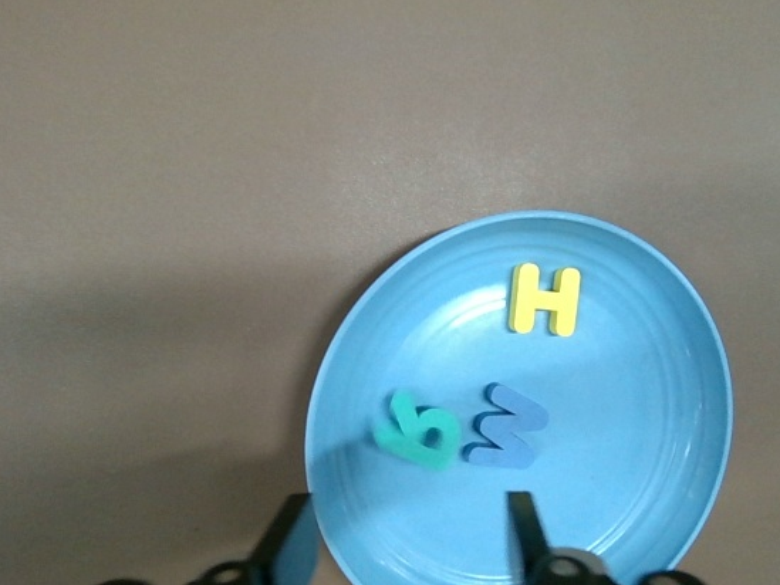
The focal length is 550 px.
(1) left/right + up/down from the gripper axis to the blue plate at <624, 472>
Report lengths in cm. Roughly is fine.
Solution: You'd move 10 cm to the right and 3 cm down.
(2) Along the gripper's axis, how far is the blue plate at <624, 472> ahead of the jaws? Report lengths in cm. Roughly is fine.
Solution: Roughly 11 cm ahead of the tips.
